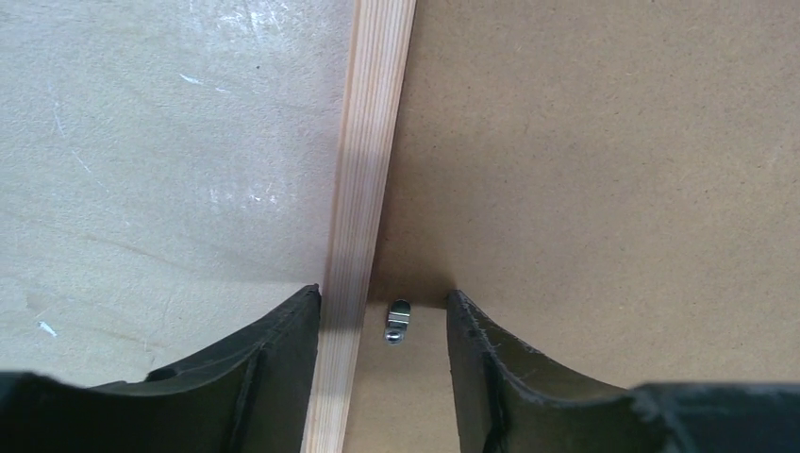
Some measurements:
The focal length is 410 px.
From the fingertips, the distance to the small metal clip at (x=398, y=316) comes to 1.8 centimetres.
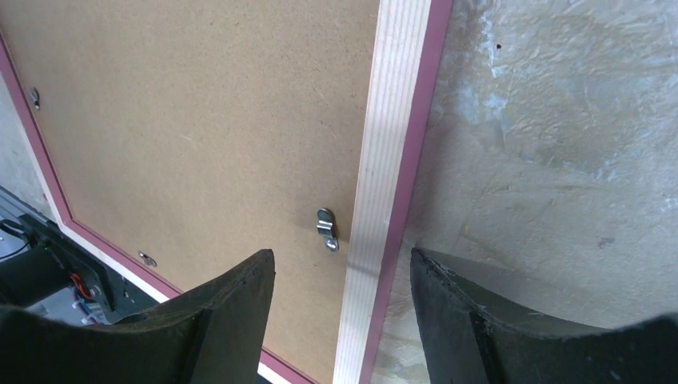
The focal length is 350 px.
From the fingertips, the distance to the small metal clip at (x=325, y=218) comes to 2.2 centimetres.
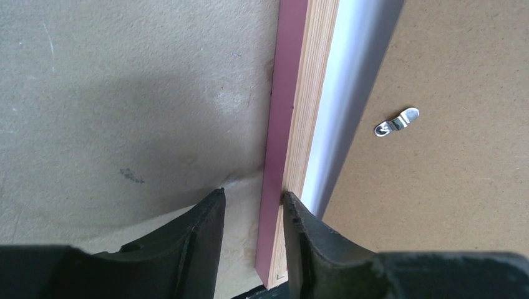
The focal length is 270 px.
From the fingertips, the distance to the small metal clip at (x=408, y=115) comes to 10.0 centimetres.
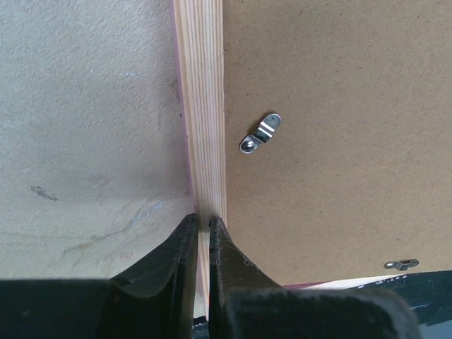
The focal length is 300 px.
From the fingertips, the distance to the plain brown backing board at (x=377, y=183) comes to 9.5 centimetres.
